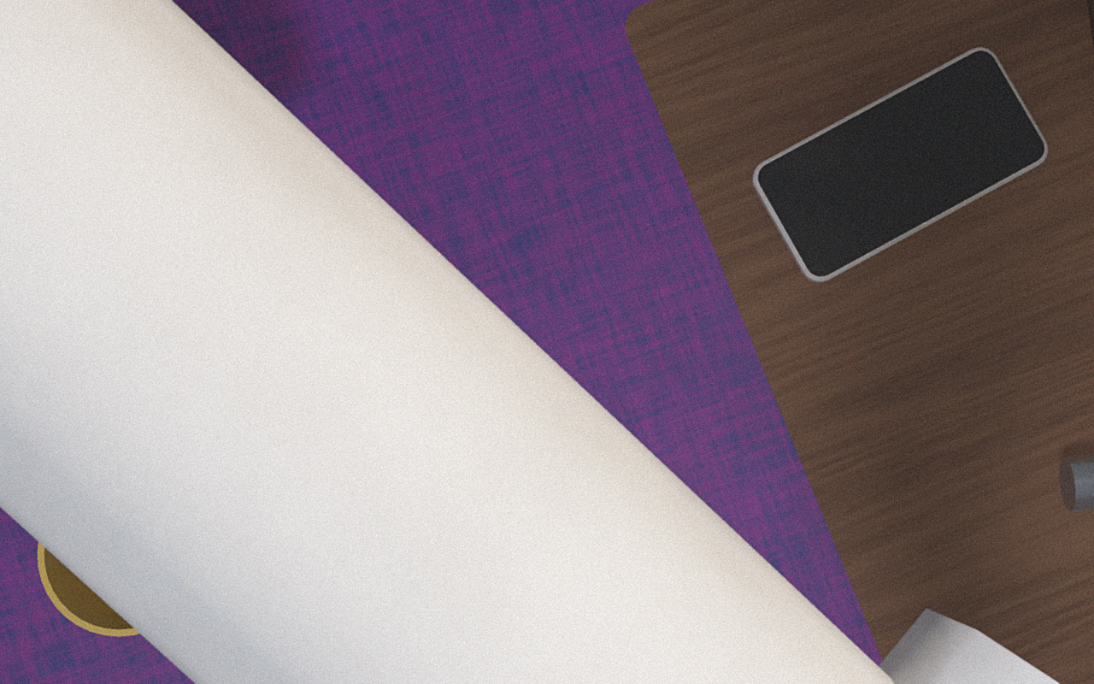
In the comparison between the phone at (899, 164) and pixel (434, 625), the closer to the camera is pixel (434, 625).
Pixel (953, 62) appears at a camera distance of ninety-eight centimetres.
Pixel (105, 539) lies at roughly twenty-nine centimetres from the camera.
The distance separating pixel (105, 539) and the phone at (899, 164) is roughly seventy-four centimetres.
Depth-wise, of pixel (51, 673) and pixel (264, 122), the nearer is pixel (264, 122).
